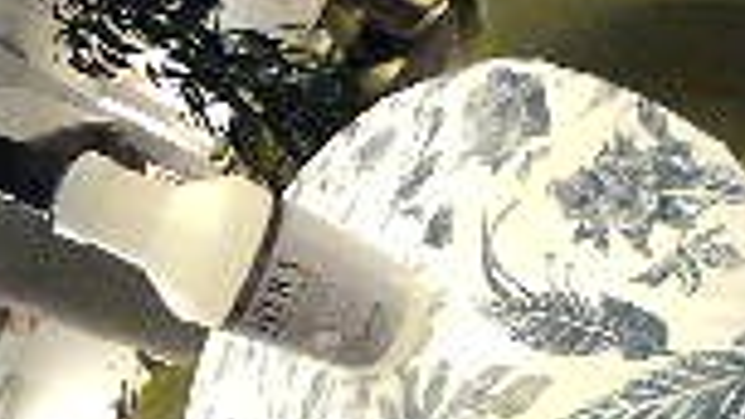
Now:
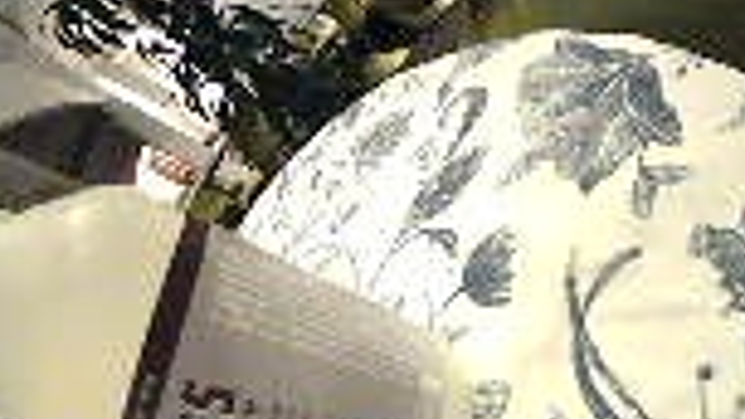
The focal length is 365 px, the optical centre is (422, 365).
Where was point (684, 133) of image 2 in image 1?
[552, 126]
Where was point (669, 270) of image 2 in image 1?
[534, 207]
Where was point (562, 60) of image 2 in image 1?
[490, 86]
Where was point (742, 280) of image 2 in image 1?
[571, 204]
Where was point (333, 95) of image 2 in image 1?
[335, 108]
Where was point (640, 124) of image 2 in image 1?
[528, 124]
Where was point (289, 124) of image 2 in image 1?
[294, 137]
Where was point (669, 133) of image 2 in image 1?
[544, 127]
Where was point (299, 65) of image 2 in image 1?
[302, 83]
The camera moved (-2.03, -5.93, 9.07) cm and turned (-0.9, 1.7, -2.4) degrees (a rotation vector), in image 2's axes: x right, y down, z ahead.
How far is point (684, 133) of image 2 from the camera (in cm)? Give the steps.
Same point in image 1: (552, 126)
Lens distortion: too large to triangulate
Estimated depth ≈ 10.9 cm
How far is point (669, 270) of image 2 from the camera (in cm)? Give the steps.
Same point in image 1: (534, 207)
Lens distortion: too large to triangulate
Estimated depth ≈ 10.6 cm
